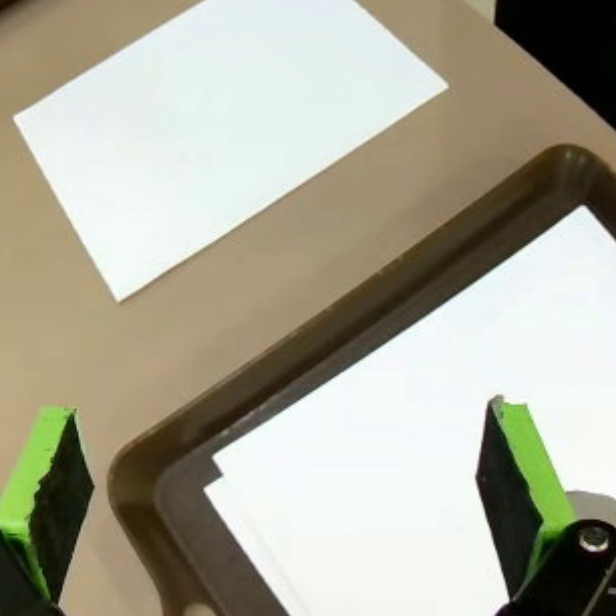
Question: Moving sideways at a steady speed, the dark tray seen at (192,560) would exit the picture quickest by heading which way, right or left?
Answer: left

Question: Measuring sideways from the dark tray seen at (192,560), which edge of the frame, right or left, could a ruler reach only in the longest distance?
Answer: right

